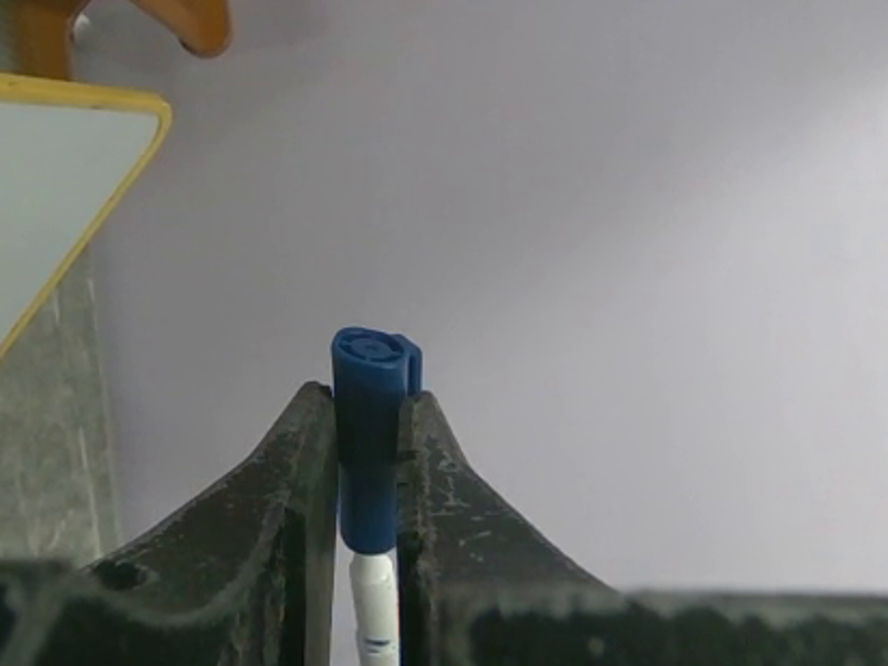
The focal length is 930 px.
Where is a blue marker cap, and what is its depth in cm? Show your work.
Location: (371, 356)
Opposite edges: (377, 333), (377, 552)
Size in the image = 552 − 333 = 219 px
Actual size ≈ 3.4 cm
Distance = focal length × actual size ÷ size in the image = 930 × 3.4 ÷ 219 = 14.4 cm
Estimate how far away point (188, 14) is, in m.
0.666
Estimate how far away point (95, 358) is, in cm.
75.5
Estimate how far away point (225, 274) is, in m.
0.817
